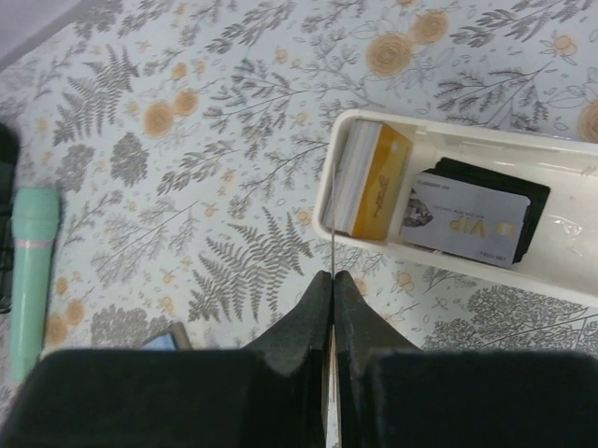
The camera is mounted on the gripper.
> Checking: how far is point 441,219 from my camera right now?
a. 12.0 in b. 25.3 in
a
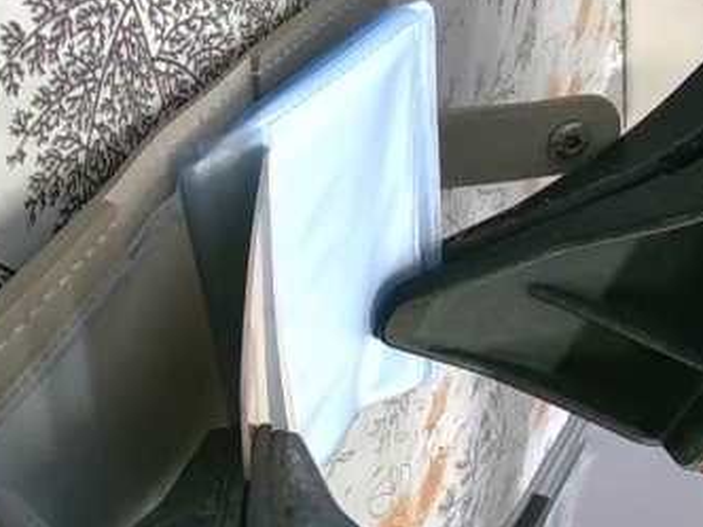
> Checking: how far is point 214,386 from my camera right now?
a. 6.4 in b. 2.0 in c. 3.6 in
a
